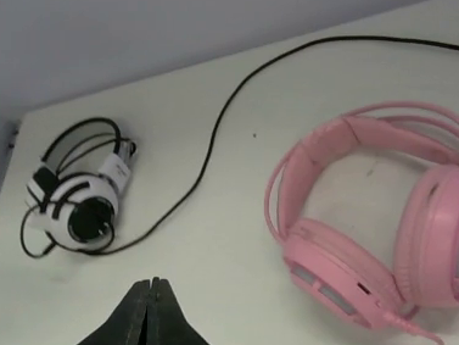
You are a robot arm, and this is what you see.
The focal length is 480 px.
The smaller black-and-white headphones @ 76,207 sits 17.6 in from the gripper's fingertips.
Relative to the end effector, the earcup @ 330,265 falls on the right.
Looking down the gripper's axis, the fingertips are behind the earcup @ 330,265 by 4.8 in.
